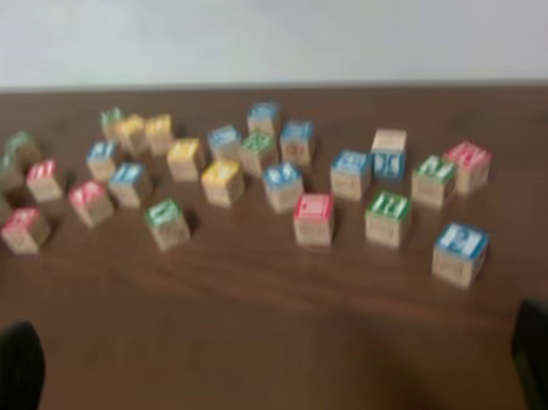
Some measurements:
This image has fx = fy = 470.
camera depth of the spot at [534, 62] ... 20.8 inches
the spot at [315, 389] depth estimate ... 12.3 inches
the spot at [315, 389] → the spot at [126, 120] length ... 16.1 inches
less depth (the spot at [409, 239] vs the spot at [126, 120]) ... The spot at [409, 239]
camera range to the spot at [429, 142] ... 19.2 inches
